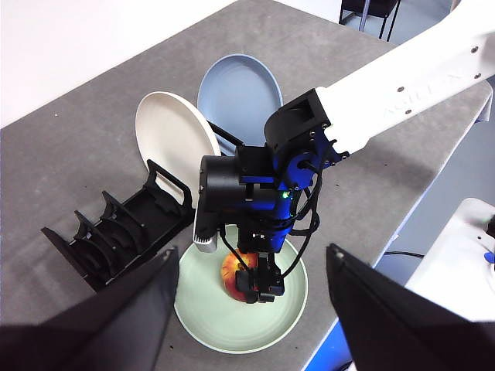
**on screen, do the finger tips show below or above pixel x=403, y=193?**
below

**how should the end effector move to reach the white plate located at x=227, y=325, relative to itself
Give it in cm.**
3.7 to the left, 29.2 down, 28.8 forward

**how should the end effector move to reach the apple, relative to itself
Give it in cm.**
3.3 to the left, 22.1 down, 33.4 forward

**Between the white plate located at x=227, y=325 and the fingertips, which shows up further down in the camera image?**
the white plate located at x=227, y=325

